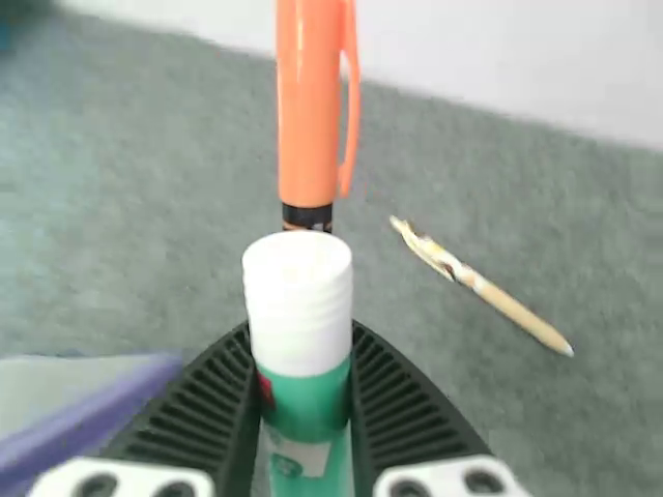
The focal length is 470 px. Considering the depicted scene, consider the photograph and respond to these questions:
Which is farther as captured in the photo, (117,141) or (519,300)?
(117,141)

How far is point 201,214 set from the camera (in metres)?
0.351

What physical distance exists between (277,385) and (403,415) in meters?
0.029

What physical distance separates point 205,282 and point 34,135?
0.204 metres

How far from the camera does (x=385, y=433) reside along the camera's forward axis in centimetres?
8.8

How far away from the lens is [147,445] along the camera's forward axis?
0.079 m

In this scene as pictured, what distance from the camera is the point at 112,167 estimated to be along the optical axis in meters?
0.370

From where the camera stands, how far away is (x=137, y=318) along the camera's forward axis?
1.035 feet

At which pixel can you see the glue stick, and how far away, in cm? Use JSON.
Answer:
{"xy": [297, 281], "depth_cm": 9.3}

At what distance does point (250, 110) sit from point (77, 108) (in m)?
0.147

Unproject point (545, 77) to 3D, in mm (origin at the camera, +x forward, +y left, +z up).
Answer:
(355, -154, 131)

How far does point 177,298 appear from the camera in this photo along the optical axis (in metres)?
0.321

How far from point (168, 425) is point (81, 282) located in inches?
11.21

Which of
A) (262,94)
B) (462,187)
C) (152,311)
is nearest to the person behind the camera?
(152,311)

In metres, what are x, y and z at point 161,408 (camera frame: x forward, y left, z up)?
(0.089, 0.034, -0.030)

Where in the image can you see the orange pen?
(312, 104)

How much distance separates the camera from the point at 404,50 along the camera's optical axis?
37.4 cm

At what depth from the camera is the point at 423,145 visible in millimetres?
379

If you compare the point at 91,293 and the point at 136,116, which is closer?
the point at 91,293
